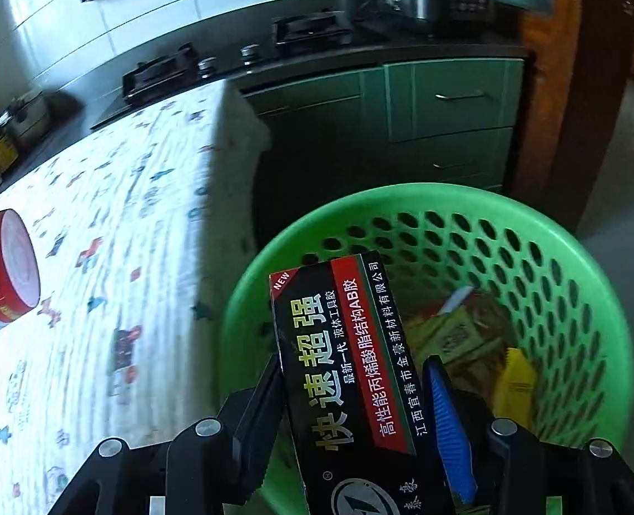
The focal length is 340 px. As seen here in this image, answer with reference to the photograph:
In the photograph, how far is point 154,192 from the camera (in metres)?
0.318

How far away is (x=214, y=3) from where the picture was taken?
0.872m

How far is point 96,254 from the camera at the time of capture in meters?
0.270

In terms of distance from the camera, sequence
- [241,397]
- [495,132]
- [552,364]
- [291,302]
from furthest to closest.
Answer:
[495,132], [552,364], [291,302], [241,397]

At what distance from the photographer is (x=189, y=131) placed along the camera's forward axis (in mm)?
415

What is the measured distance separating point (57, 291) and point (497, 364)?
1.324ft

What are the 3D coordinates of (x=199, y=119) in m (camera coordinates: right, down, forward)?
(-0.169, -0.196, 0.440)

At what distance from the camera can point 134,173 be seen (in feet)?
1.197

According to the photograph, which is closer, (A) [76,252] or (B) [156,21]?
(A) [76,252]

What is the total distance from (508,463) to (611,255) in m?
1.525

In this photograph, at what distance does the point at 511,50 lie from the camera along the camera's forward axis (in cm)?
64.2

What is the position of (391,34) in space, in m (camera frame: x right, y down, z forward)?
(0.174, -0.576, 0.727)

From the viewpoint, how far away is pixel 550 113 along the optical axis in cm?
69.1

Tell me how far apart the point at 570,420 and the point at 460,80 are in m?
0.773

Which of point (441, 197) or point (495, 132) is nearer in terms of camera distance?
point (441, 197)

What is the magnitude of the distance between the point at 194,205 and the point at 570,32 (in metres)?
0.868

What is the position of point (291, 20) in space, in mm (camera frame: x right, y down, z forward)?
(-92, -693, 829)

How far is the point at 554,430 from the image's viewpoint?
7.23 inches

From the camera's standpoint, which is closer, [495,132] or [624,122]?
[495,132]

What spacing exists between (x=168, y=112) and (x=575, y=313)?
2.011 feet

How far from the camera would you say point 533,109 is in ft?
2.446

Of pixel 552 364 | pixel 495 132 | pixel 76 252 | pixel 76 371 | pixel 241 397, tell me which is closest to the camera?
pixel 241 397

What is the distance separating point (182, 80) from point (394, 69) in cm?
50.4
